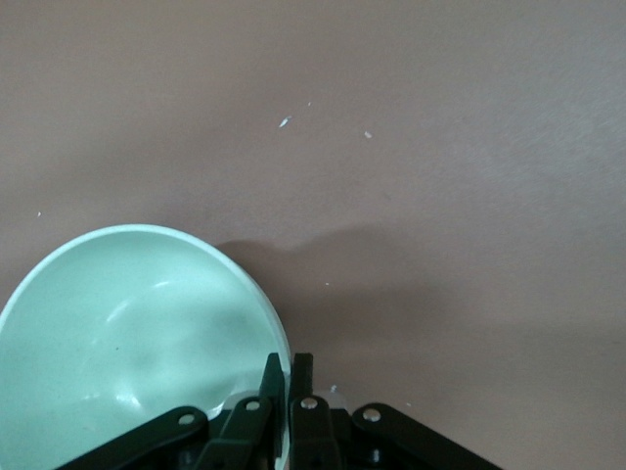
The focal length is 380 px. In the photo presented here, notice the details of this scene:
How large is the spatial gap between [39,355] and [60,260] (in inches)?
2.19

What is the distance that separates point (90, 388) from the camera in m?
0.21

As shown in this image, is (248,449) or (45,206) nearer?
(248,449)

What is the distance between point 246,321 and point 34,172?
0.787 feet

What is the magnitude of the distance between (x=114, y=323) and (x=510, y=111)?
25.9 centimetres

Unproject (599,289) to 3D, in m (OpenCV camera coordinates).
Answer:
(0.151, 0.028, 0.200)

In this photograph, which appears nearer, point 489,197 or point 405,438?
point 405,438

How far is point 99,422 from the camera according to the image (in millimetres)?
208

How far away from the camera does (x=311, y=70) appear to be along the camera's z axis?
24.7 centimetres

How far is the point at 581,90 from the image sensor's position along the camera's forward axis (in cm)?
20.2

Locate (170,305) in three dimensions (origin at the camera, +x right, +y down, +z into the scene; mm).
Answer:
(-87, 42, 226)

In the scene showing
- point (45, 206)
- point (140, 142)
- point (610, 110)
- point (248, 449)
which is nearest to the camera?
point (248, 449)

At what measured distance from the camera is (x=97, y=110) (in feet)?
0.97

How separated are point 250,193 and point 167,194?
6.7 centimetres

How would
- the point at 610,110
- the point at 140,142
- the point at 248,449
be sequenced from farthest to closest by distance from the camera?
the point at 140,142, the point at 610,110, the point at 248,449

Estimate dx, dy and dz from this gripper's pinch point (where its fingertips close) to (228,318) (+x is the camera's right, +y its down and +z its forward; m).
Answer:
(-0.041, -0.011, 0.060)

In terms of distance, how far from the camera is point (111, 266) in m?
0.20

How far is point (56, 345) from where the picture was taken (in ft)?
0.66

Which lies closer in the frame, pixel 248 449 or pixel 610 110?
pixel 248 449

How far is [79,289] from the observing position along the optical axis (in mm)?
200

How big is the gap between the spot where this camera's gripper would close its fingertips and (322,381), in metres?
0.09

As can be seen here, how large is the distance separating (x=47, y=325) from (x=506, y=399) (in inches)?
9.99

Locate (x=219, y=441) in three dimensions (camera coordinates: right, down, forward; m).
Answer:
(-0.024, 0.051, 0.093)

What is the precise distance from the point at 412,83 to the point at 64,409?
0.886 feet

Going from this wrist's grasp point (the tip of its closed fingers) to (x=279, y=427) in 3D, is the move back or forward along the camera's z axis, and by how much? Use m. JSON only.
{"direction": "back", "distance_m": 0.036}

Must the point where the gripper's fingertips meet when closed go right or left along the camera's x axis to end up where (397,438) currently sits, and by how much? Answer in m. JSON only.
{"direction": "right", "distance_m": 0.032}

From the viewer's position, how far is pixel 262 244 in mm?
257
